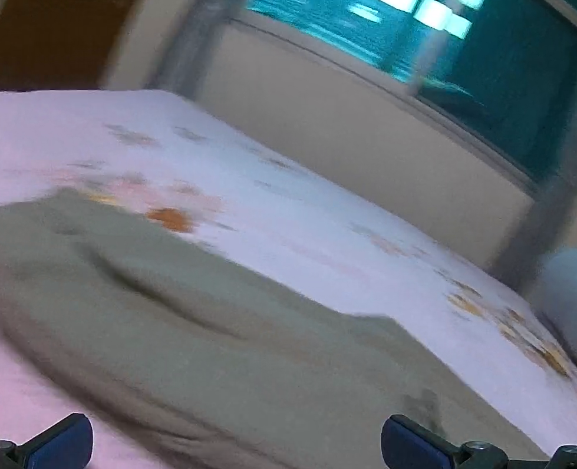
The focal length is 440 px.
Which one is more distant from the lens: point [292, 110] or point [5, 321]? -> point [292, 110]
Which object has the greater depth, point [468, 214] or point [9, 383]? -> point [468, 214]
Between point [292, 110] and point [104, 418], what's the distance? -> 172 cm
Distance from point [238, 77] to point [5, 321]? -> 172 cm
